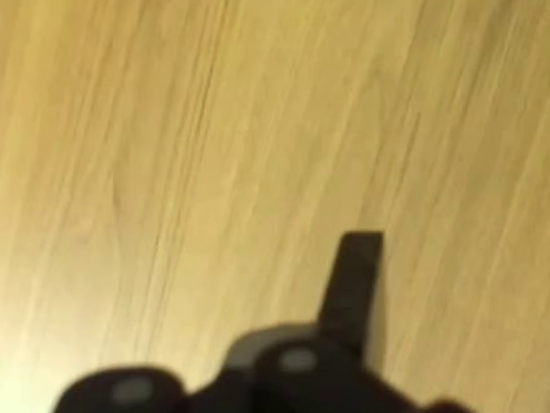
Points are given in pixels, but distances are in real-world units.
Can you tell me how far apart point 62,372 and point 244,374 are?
42.3cm

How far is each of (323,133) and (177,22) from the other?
0.307ft

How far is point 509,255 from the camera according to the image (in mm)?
369

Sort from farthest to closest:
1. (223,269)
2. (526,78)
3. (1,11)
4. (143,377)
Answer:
(1,11), (223,269), (526,78), (143,377)

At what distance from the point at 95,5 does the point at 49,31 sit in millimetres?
33

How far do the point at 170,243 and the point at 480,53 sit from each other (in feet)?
0.601

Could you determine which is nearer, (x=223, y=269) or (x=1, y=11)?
(x=223, y=269)

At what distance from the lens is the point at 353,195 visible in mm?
408

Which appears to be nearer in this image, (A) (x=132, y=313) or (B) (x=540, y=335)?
(B) (x=540, y=335)

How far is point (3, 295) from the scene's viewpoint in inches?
21.40

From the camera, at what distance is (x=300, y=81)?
0.416 m

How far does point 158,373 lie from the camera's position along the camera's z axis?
119 mm

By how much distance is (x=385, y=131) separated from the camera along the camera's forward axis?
395 mm

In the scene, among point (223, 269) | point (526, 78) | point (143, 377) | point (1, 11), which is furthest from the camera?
point (1, 11)

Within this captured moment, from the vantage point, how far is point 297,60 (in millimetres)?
416

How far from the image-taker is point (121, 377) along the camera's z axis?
0.115 metres

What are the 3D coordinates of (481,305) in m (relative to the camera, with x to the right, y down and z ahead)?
(0.083, 0.040, 0.379)

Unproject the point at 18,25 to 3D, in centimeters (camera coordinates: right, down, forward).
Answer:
(-12.8, -9.3, 51.3)

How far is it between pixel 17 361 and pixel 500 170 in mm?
298

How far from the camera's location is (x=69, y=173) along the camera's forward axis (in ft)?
1.655

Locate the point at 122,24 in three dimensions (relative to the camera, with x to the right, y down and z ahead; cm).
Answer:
(-7.1, -8.8, 47.2)
